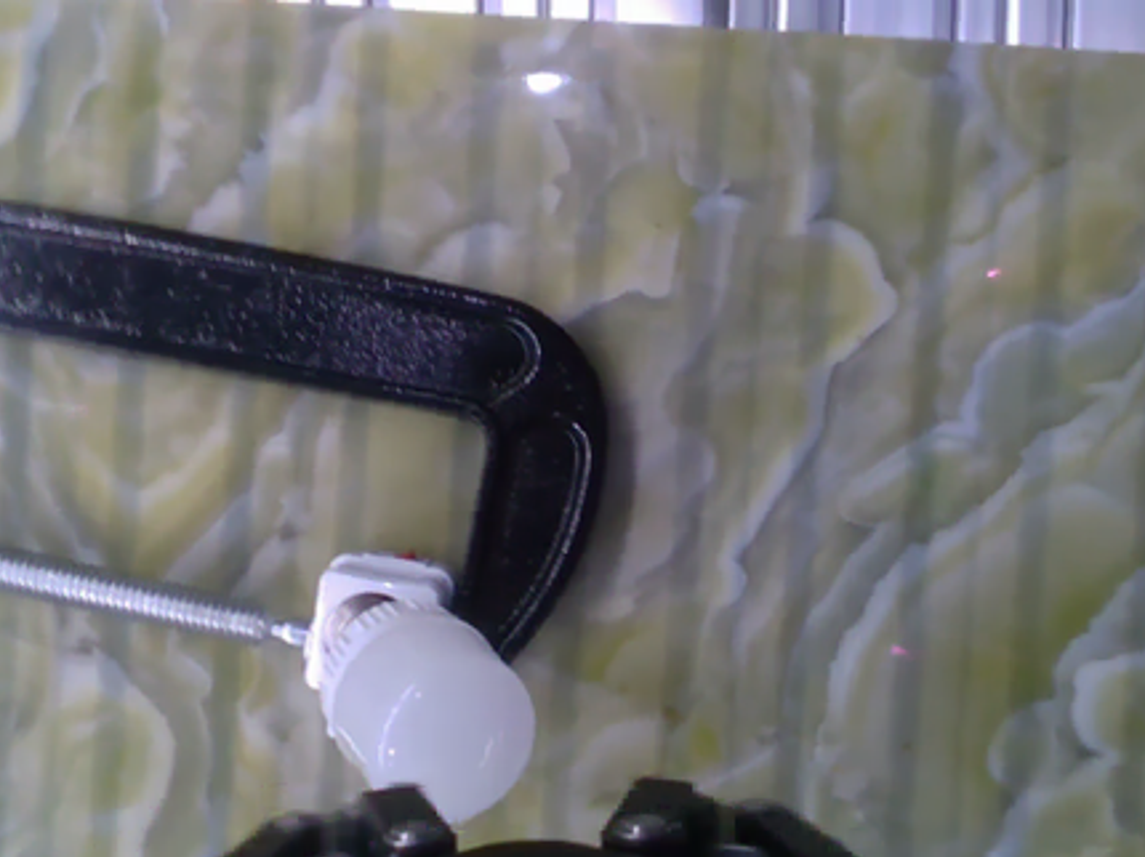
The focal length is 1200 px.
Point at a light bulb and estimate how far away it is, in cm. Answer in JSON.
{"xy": [422, 693], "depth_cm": 31.0}
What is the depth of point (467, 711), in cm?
31.5
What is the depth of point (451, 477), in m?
0.43
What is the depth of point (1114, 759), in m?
0.42
